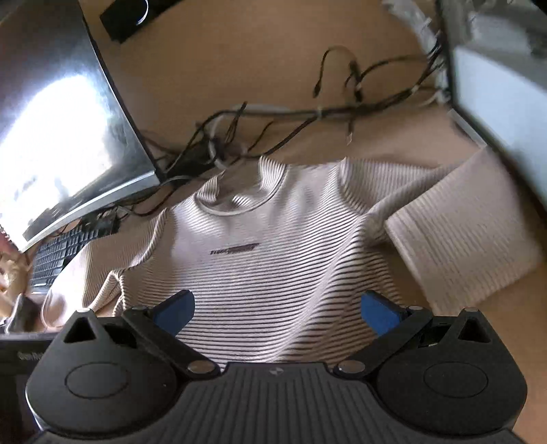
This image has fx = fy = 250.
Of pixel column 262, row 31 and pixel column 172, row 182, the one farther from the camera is pixel column 172, row 182.
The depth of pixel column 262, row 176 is 13 inches.
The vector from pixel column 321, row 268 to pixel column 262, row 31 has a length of 13 inches.
